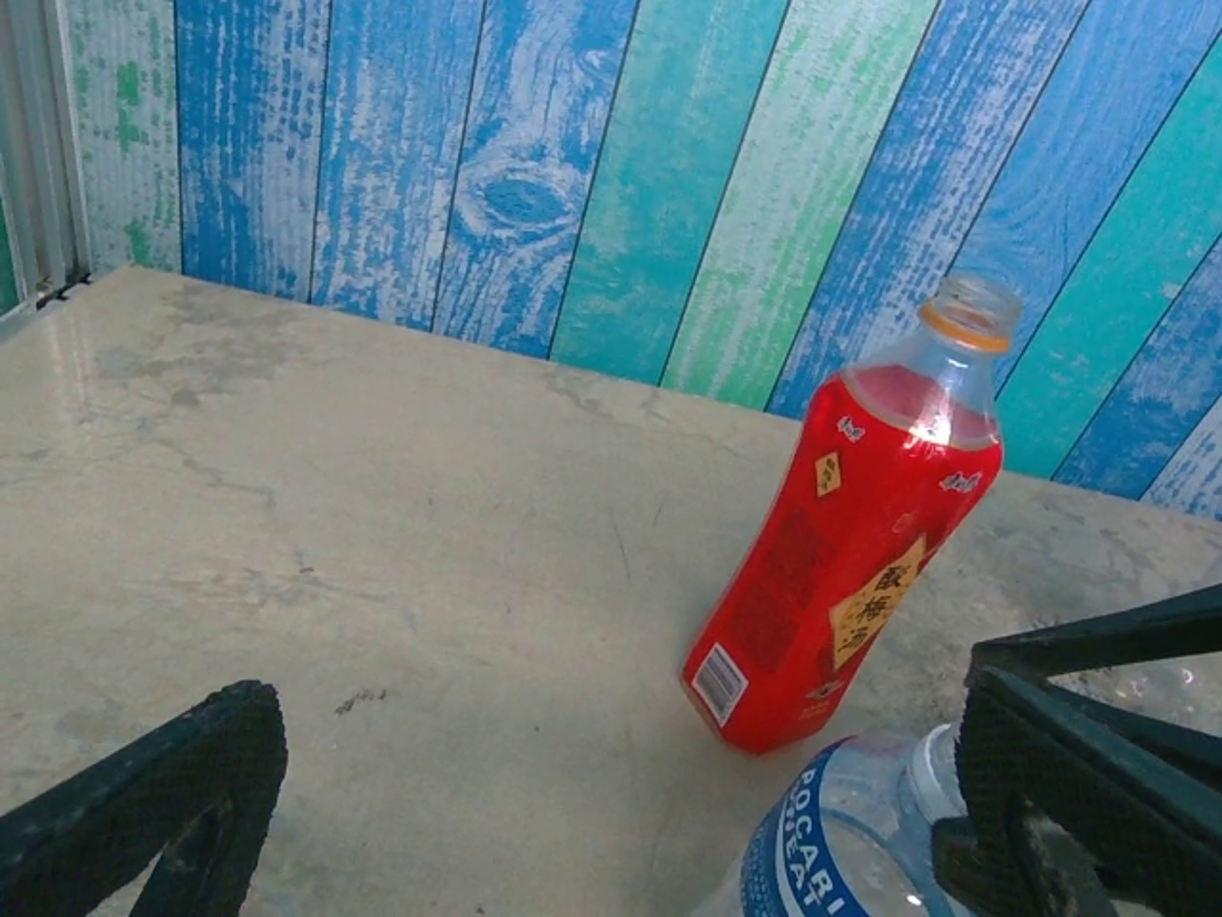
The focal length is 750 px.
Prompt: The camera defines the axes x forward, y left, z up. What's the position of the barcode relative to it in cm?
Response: (32.9, -4.7, -9.8)

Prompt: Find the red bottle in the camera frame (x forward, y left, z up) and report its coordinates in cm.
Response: (27.3, -7.9, -3.5)

